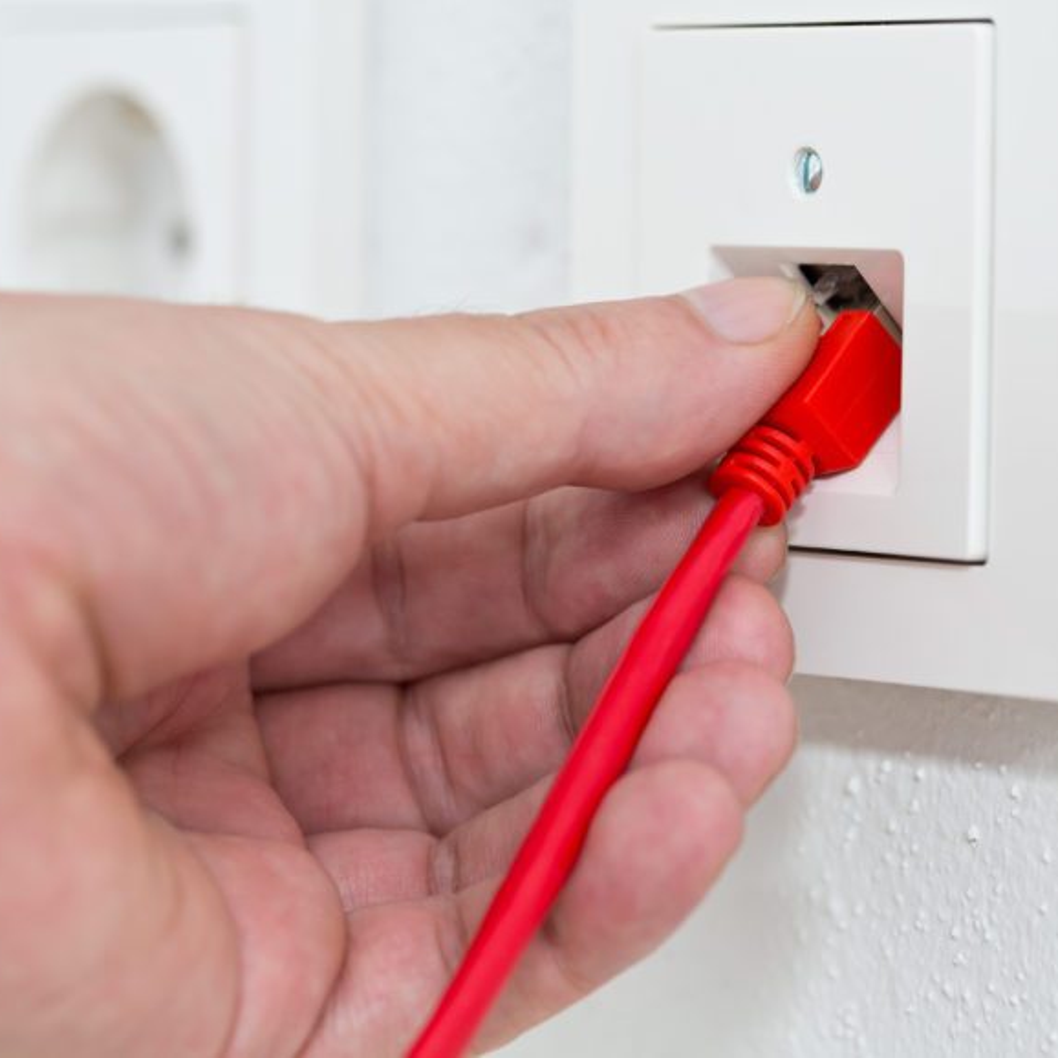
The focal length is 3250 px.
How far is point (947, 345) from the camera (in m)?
0.341
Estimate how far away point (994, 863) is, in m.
0.353
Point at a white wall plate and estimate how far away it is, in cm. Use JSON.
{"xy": [934, 187], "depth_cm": 34.2}
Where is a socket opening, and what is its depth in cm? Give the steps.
Location: (831, 297)
Endpoints: (811, 248), (899, 487)
Apparent size = sqrt((899 - 811)**2 + (487 - 248)**2) = 255 px
Physical size ~ 2.8 cm
Depth = focal length * physical size / apparent size = 3250 * 2.8 / 255 = 35.7 cm
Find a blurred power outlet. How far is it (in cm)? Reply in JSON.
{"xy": [174, 112], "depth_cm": 42.4}
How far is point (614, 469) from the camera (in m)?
0.344
